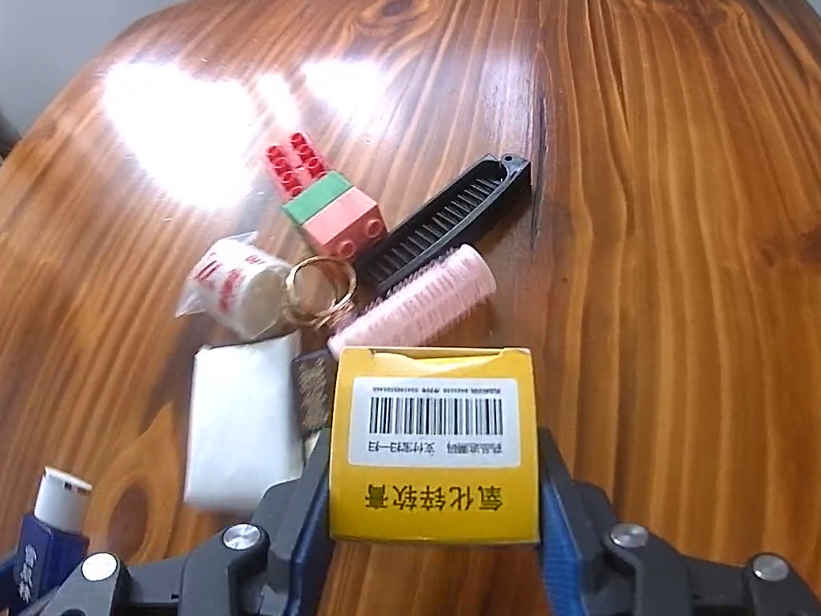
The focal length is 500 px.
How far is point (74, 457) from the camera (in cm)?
21.3
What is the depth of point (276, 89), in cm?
35.0
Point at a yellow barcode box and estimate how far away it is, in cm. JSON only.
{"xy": [432, 429], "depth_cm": 10.0}
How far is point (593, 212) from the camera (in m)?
0.235
